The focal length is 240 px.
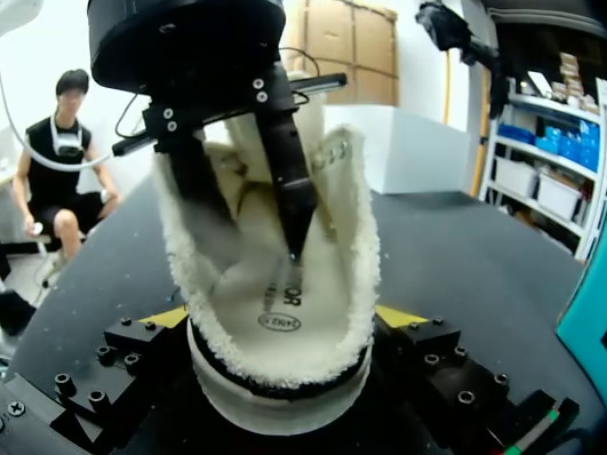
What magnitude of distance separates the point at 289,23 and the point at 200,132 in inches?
63.16

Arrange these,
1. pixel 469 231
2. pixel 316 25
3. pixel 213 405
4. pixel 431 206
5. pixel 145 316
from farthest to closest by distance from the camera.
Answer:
pixel 316 25, pixel 431 206, pixel 469 231, pixel 145 316, pixel 213 405

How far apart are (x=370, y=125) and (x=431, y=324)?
36.4cm

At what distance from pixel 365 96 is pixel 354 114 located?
124.7cm

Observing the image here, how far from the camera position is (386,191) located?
0.381m

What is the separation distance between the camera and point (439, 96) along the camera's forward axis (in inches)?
65.77

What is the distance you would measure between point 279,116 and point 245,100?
0.76 inches

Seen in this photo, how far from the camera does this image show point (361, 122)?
38.8cm

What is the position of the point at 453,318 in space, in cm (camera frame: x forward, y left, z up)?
(13.0, -10.0, -6.0)

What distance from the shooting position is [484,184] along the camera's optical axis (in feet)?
5.874

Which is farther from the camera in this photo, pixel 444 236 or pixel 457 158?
pixel 457 158

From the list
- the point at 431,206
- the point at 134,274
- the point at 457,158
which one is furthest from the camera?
the point at 457,158

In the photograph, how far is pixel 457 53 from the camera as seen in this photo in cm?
117.8

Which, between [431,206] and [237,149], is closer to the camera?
[237,149]

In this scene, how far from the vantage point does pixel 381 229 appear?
25.4cm

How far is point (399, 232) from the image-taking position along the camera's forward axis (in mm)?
249

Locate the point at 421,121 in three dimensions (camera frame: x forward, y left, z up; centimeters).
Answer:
(35.4, -20.6, 17.9)

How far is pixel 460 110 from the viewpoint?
1.590 m

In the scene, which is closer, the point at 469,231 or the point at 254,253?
the point at 254,253

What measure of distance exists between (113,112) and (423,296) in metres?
1.751

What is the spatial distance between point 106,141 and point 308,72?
1367mm

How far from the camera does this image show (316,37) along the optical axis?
1162mm

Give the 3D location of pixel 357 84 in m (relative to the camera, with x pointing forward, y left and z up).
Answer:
(1.360, -0.368, 0.931)
